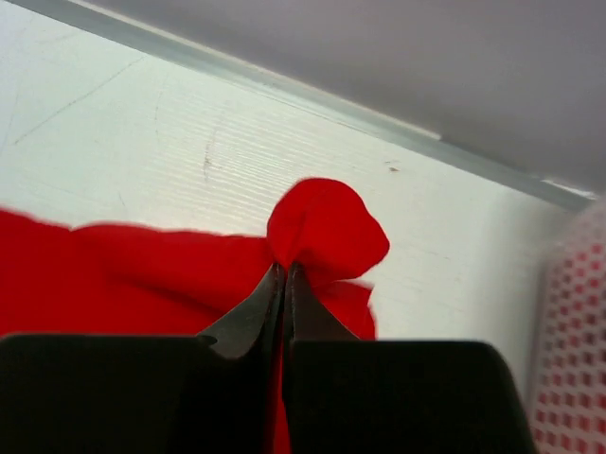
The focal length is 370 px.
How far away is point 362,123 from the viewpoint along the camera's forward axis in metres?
0.289

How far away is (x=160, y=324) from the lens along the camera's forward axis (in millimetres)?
218

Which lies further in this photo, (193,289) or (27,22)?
(27,22)

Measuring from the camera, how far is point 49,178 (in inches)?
8.98

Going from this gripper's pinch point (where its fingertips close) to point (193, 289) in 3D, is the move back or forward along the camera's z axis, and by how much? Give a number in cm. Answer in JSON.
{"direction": "forward", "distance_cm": 7.1}

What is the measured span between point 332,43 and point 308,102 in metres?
0.044

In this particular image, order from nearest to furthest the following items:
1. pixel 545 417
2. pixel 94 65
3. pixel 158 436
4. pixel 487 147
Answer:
pixel 158 436 < pixel 545 417 < pixel 94 65 < pixel 487 147

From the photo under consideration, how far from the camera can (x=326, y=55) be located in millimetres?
268

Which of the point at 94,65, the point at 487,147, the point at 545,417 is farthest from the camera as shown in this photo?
the point at 487,147

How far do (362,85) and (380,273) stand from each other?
0.145 meters

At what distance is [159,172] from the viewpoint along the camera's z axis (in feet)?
0.791

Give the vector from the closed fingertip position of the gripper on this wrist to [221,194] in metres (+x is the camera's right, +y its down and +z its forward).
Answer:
(-0.048, -0.042, 0.094)

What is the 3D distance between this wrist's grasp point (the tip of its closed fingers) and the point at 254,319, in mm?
61

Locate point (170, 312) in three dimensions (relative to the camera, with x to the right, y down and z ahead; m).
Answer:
(-0.079, 0.048, 0.221)

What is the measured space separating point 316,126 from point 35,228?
19.3 centimetres

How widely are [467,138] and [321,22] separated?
0.149 meters

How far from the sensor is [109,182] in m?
0.234

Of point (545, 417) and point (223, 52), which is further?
point (223, 52)

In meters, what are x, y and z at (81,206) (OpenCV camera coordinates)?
(-0.136, -0.016, 0.226)

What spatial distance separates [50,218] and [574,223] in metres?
0.335

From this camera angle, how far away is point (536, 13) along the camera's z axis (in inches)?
7.77

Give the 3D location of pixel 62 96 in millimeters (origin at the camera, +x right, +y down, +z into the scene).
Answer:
(-161, -91, 245)

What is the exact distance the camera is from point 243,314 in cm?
9.2

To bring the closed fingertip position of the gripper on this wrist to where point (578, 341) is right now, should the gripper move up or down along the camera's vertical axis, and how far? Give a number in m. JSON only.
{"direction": "down", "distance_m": 0.042}

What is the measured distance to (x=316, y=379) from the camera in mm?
32

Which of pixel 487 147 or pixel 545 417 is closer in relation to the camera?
pixel 545 417

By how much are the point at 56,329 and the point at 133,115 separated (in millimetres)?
143
